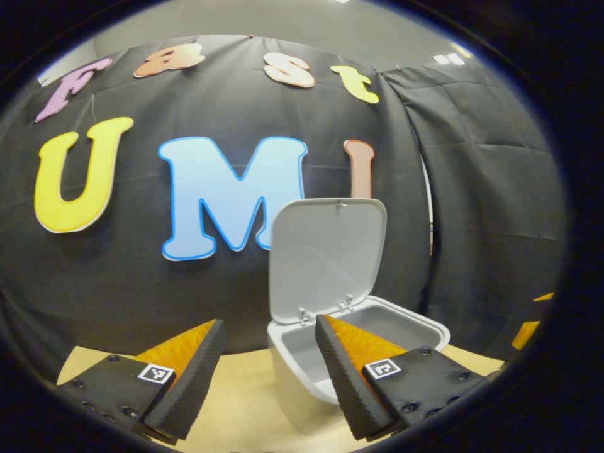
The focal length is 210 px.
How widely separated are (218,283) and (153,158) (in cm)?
39.2

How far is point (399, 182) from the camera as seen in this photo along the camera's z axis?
78.3cm

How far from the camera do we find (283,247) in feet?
0.87

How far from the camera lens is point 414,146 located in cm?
84.7

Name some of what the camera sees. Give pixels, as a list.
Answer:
- grey desktop bin (298, 368)

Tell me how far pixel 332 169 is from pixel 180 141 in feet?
1.47

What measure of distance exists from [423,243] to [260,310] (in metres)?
0.81

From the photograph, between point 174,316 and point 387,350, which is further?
point 174,316

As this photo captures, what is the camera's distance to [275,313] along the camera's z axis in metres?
0.27

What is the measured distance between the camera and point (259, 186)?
478 millimetres

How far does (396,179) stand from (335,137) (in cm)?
34.8

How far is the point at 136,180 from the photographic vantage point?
0.34m

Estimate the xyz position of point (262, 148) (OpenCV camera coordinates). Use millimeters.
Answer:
(-95, -231, 482)

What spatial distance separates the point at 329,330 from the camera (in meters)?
0.12

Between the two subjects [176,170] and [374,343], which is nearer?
[374,343]

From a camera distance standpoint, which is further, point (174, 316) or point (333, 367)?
point (174, 316)

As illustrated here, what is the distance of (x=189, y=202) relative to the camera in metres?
0.40

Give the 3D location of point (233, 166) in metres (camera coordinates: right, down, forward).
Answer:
(-0.164, -0.171, 0.458)
